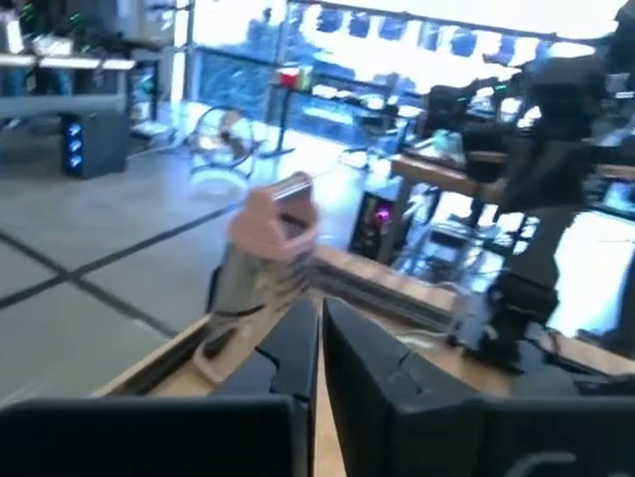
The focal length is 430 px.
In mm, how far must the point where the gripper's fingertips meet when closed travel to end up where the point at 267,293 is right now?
368

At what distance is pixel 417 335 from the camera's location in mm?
703

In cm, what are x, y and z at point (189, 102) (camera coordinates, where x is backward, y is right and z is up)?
(-516.8, -157.4, 166.7)

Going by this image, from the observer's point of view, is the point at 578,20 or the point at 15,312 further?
the point at 578,20

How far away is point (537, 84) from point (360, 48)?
458.8cm

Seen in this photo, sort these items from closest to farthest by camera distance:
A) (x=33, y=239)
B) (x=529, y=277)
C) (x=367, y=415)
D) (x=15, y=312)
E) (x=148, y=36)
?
1. (x=367, y=415)
2. (x=529, y=277)
3. (x=15, y=312)
4. (x=33, y=239)
5. (x=148, y=36)

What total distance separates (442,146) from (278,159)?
2.527m

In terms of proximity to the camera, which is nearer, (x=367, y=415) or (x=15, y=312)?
(x=367, y=415)

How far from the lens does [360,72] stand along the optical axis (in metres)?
4.631

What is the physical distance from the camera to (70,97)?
3119 millimetres

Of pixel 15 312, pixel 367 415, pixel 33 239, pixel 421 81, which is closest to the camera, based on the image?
pixel 367 415

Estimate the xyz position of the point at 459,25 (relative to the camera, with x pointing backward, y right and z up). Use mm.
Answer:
(-4270, 1370, 2059)

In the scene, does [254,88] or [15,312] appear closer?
[15,312]

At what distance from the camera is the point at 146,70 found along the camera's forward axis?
4.203 metres

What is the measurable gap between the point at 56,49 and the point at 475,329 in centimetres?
349.4

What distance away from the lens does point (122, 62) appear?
11.512ft

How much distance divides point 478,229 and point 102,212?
99.92 inches

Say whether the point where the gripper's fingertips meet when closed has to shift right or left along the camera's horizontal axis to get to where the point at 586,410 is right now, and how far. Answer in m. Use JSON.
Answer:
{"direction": "right", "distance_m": 0.021}

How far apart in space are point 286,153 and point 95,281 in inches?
123.13

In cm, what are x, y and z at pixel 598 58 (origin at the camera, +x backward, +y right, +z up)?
(-36.4, 22.7, 14.5)

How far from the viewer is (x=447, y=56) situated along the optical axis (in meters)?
4.405

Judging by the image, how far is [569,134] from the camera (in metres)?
0.395

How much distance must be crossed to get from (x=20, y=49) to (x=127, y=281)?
6.521 feet

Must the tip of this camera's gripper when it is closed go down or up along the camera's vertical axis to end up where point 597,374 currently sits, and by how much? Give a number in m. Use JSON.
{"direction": "down", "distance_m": 0.187}

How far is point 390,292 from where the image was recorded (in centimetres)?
81.1

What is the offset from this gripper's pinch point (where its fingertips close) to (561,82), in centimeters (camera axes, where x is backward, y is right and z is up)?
(-26.4, 20.2, 15.0)

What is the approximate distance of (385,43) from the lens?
4.499m
